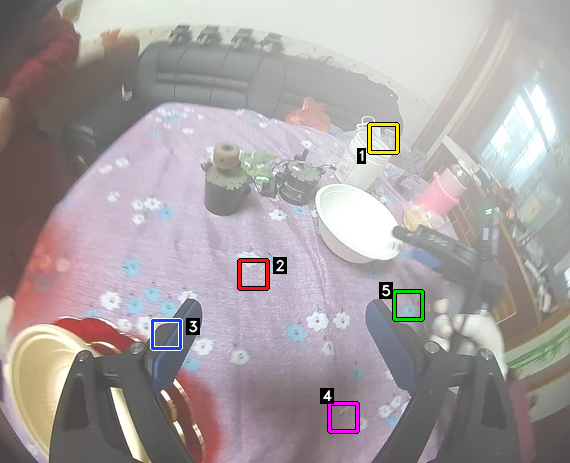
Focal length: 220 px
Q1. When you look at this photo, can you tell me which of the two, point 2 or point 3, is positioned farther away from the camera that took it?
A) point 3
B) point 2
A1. B)

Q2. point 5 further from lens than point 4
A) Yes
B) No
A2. A)

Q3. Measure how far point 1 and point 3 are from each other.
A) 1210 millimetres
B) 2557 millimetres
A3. A)

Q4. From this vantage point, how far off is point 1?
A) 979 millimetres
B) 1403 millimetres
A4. A)

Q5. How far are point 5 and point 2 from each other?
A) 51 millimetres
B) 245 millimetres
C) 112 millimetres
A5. B)

